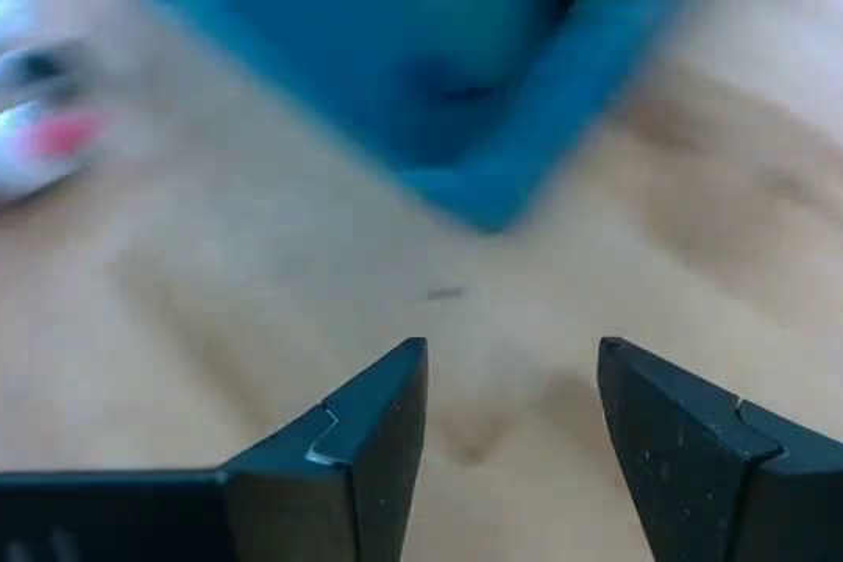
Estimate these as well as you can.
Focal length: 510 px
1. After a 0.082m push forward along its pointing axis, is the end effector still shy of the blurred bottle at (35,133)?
yes
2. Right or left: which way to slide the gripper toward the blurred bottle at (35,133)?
left
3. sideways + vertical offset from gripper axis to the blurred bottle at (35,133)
left: 0.180m, up: 0.041m
